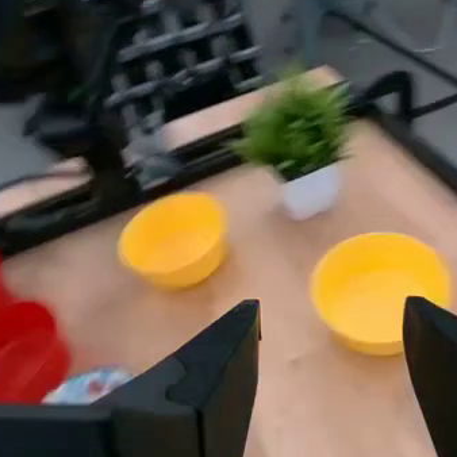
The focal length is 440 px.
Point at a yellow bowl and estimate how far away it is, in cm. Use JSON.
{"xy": [171, 242], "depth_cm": 51.6}
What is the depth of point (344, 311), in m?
0.416
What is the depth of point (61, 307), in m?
0.489
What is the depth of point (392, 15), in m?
2.991
